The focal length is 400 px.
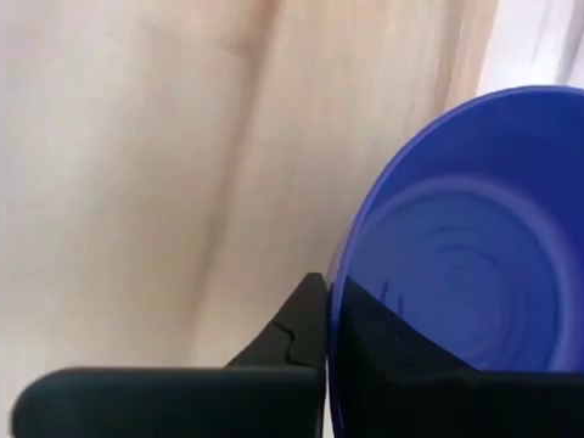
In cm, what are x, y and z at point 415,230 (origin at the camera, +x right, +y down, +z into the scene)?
(4.1, 0.4, 12.9)

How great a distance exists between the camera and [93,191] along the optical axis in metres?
0.131

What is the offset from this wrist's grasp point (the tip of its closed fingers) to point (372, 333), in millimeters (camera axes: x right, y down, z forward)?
(3, 1, -39)

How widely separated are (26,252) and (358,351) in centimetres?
11.2

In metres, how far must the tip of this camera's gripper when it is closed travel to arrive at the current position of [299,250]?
0.052

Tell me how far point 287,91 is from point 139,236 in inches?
3.03

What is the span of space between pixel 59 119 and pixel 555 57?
0.762 ft

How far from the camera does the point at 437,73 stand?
0.582 ft

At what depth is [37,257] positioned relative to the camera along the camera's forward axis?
0.127 metres

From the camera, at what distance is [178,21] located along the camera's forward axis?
13.6 centimetres

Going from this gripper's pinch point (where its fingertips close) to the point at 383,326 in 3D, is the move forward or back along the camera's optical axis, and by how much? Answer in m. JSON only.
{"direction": "back", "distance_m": 0.036}

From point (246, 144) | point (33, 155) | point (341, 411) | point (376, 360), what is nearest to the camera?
point (376, 360)

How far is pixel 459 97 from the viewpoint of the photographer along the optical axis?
18.3 cm

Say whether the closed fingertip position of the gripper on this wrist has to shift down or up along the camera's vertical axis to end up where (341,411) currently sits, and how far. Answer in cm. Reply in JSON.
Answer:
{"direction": "down", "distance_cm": 2.2}

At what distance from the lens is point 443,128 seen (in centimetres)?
10.4

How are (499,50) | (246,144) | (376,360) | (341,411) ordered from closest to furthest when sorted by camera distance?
(376,360)
(341,411)
(246,144)
(499,50)

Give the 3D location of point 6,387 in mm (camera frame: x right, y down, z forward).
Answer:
(-92, 55, 127)

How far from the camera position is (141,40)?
133 mm

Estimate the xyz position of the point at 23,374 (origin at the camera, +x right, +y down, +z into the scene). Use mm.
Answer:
(-88, 51, 128)

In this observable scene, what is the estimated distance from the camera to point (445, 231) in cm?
13.1

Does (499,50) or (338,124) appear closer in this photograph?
(338,124)

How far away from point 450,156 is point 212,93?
0.278 feet

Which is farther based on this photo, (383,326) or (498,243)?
(498,243)

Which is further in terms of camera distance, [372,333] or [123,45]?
[123,45]

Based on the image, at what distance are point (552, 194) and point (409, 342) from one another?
0.094 metres

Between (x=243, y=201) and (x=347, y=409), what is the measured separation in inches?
3.50

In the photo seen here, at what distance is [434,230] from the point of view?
131 mm
